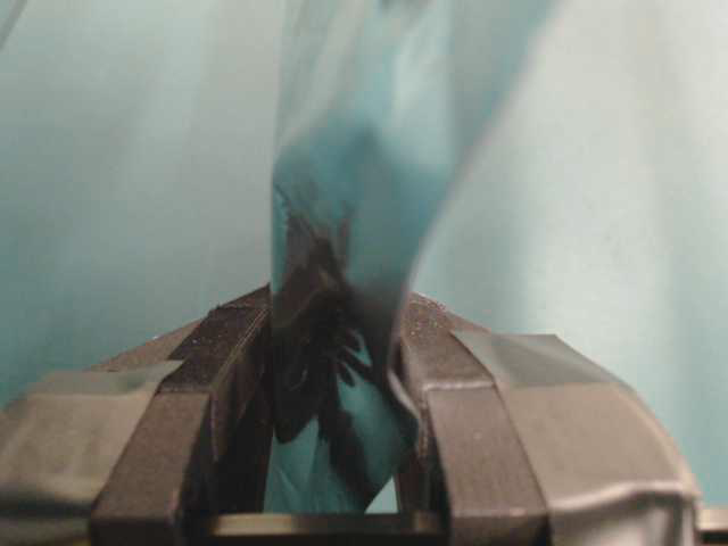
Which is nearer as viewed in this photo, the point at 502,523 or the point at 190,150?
the point at 502,523

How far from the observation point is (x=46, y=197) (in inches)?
6.36

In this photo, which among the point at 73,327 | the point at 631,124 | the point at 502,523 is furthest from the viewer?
the point at 631,124

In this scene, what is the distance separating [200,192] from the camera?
166mm

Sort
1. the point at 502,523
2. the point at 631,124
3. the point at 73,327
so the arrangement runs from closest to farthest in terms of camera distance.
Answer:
the point at 502,523 < the point at 73,327 < the point at 631,124

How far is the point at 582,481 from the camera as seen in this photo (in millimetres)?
69

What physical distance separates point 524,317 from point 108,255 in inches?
3.60

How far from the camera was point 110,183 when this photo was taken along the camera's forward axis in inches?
6.49

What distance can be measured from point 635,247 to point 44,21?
6.26 inches

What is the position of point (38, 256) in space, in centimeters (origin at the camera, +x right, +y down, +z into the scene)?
(-6.7, -0.3, 15.4)

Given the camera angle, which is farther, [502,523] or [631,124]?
[631,124]

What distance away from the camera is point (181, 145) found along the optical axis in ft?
0.564

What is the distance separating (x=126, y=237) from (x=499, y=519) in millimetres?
115

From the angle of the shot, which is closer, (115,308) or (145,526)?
(145,526)

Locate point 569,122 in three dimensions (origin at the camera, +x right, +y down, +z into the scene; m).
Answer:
(0.057, -0.038, 0.187)

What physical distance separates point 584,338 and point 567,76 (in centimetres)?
7.7

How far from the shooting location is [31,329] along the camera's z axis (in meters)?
0.146

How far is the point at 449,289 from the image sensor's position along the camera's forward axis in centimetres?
16.4

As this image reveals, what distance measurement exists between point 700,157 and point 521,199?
50mm

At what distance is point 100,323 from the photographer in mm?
148

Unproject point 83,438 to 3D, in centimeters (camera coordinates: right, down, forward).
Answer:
(-2.8, 1.8, 7.6)

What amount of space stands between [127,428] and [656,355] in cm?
12.1

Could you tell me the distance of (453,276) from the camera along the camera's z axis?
166mm
